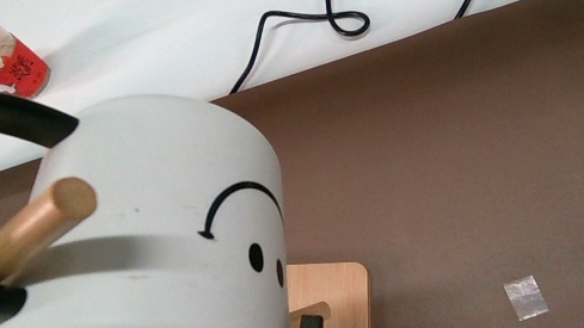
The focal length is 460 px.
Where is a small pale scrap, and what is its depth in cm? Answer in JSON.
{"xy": [524, 295], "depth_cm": 36.4}
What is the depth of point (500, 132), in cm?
42.1
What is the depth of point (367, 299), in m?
0.385
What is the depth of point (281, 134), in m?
0.490
